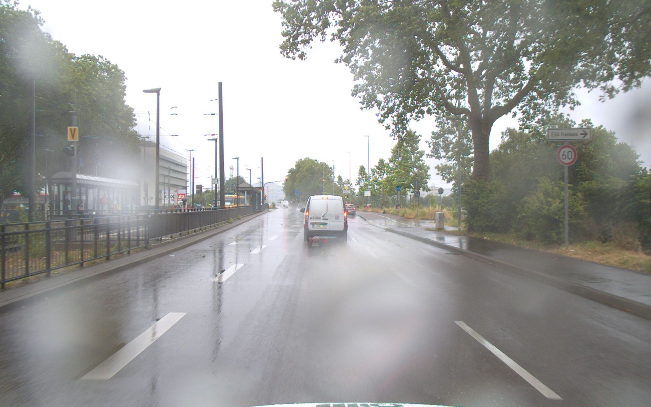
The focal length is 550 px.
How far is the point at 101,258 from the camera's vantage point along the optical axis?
12.5 m

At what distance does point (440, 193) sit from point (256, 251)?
125ft

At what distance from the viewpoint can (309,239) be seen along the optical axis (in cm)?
2098

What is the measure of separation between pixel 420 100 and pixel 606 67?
1721 centimetres

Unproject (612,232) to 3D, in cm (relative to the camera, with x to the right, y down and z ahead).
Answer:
(777, 86, 1508)

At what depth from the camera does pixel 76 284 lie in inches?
369

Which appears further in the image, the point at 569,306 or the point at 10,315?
the point at 569,306

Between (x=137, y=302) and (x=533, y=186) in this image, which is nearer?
(x=137, y=302)

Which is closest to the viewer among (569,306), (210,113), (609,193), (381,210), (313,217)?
(569,306)

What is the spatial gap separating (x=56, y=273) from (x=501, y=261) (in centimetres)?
1051

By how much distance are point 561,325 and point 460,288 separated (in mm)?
3123

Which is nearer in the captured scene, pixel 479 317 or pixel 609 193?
pixel 479 317

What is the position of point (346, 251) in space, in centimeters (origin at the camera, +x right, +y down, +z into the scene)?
(48, 154, 1736)

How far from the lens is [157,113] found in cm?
1711

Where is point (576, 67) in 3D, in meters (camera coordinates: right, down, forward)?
(5.90, -3.04, 13.14)

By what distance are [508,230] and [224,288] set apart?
15.2 m

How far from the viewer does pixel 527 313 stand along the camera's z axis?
791 cm

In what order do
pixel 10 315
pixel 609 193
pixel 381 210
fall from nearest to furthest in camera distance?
pixel 10 315 → pixel 609 193 → pixel 381 210

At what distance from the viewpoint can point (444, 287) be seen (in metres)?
10.2

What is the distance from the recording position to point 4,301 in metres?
7.51

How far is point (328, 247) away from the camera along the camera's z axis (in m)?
20.9

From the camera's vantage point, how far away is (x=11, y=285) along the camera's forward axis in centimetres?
855

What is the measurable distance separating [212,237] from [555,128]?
13.7 meters
